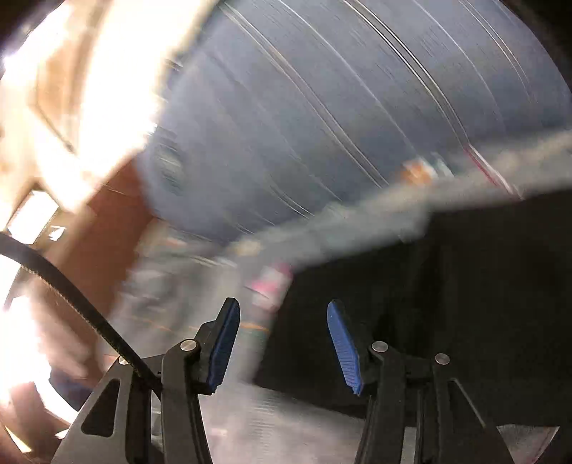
How far does the camera sit from the surface at (200, 144)?

414 mm

Find a blue pillow and give the pixel. If it isn't there, say "absent".

(357, 107)

